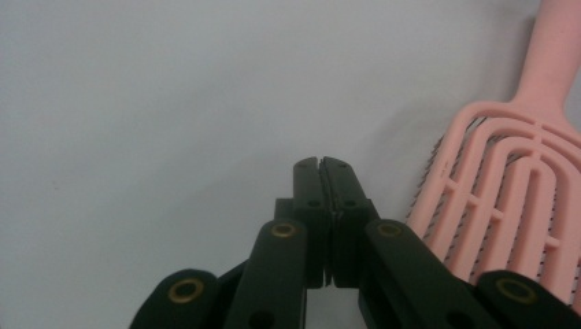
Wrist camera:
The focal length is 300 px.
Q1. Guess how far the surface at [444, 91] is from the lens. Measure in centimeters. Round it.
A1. 17 centimeters

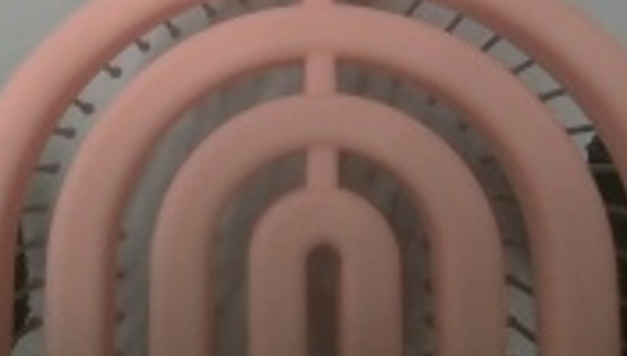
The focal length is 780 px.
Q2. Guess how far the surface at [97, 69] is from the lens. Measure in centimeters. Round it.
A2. 7 centimeters

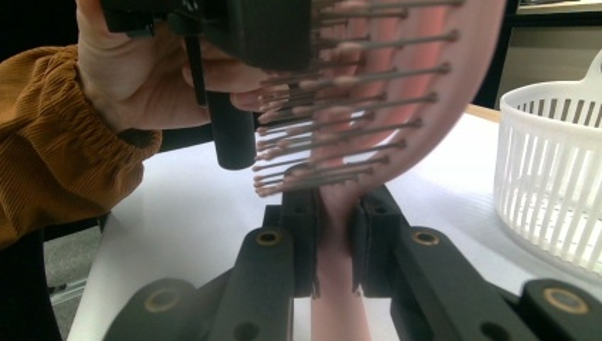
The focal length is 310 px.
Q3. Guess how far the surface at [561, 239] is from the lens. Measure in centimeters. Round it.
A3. 20 centimeters

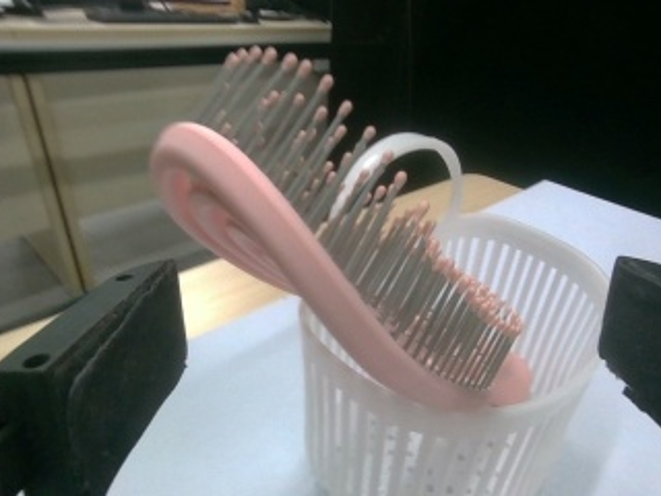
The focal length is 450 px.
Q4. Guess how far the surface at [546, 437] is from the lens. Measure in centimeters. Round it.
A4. 15 centimeters

